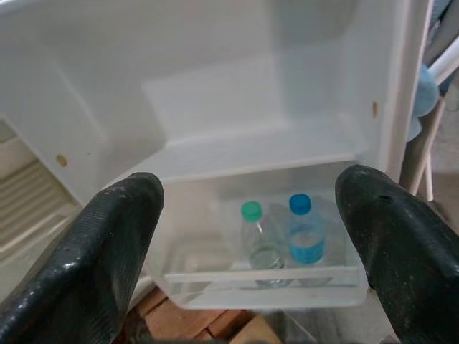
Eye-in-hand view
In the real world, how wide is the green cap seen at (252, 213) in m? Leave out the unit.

0.030

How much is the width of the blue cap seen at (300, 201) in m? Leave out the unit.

0.031

